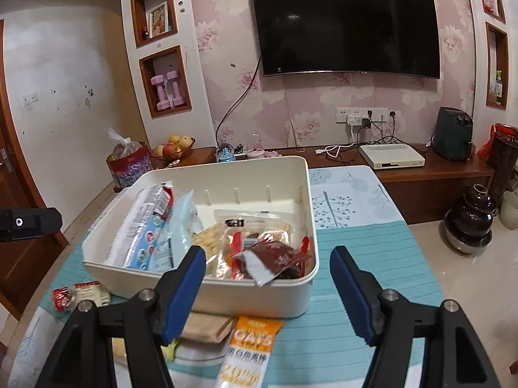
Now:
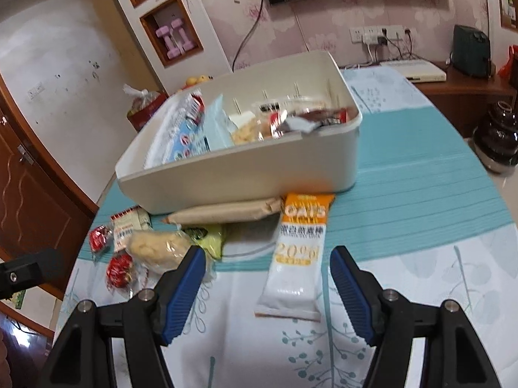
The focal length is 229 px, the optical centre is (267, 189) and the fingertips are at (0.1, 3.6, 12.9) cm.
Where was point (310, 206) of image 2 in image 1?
[259, 333]
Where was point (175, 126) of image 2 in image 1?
[141, 222]
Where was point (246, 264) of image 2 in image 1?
[196, 369]
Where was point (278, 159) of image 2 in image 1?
[233, 293]
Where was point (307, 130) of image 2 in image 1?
[261, 283]
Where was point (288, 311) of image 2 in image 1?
out of view
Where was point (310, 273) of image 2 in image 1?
out of view
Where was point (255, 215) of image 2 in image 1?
[205, 339]
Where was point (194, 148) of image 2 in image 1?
[157, 246]
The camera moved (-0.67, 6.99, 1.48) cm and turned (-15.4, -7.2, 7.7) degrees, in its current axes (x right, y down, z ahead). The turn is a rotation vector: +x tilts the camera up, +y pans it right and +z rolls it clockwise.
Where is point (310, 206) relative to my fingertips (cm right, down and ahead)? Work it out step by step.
Match in image 1: (259, 333)
Lens distortion: too large to triangulate
Depth ≈ 21.2 cm
Right of the camera = (x − centre x) × depth / focal length = (310 − 267) × 21.2 / 229 = 4.0 cm
Down from the camera = (y − centre y) × depth / focal length = (206 − 189) × 21.2 / 229 = 1.6 cm
From the fingertips = (right, down, depth) − fingertips = (4.0, 1.6, 21.2) − (0.1, 3.6, 12.9) = (3.9, -2.0, 8.3) cm
Between the fingers? no
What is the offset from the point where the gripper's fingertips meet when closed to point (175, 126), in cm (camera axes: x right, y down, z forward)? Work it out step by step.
Match in image 1: (141, 222)
Lens distortion: too large to triangulate
Depth ≈ 27.7 cm
Right of the camera ≈ -12.1 cm
Down from the camera ≈ -8.3 cm
From the fingertips = (right, down, depth) − fingertips = (-12.1, -8.3, 27.7) − (0.1, 3.6, 12.9) = (-12.2, -11.9, 14.8) cm
Between the fingers? no
